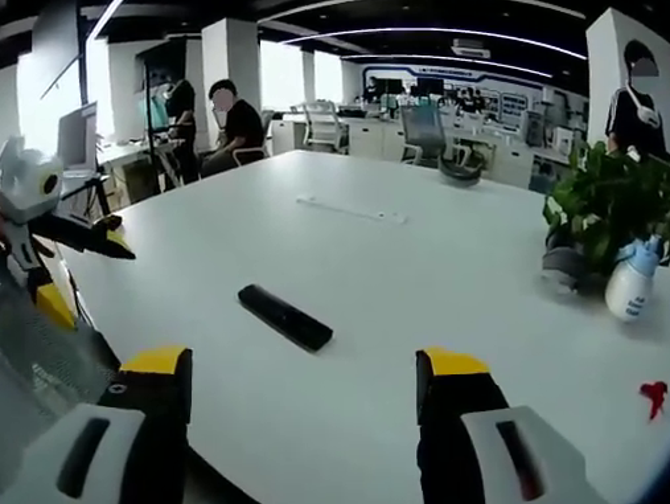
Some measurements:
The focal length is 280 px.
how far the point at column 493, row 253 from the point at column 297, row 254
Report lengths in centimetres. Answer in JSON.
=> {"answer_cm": 40.4}
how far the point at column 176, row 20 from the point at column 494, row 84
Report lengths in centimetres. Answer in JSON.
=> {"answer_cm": 621.4}
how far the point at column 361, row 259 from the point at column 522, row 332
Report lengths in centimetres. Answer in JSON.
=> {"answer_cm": 30.9}
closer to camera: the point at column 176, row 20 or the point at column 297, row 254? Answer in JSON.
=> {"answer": "point at column 297, row 254"}
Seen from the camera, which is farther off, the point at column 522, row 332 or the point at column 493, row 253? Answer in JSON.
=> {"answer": "point at column 493, row 253"}
